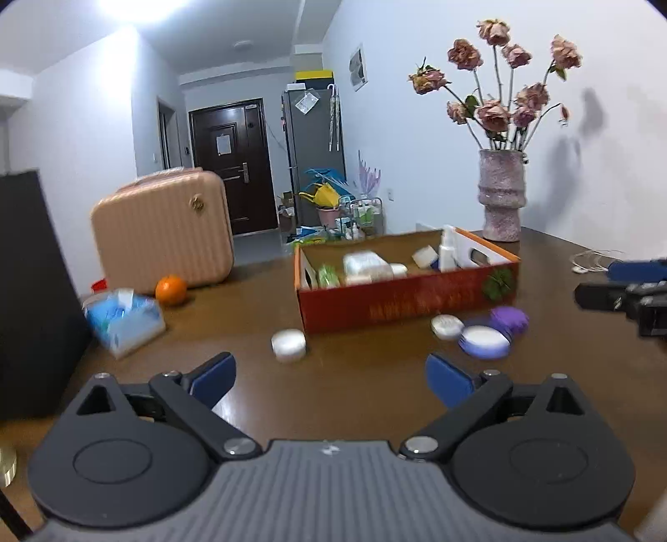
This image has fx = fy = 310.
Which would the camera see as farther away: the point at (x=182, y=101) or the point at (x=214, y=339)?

The point at (x=182, y=101)

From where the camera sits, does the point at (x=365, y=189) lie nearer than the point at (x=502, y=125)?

No

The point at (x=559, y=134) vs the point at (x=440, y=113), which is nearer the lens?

The point at (x=559, y=134)

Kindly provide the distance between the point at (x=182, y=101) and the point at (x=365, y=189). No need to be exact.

3.4 meters

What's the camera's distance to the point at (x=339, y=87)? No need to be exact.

2.6 meters

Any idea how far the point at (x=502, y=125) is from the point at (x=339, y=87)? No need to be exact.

2.6 meters

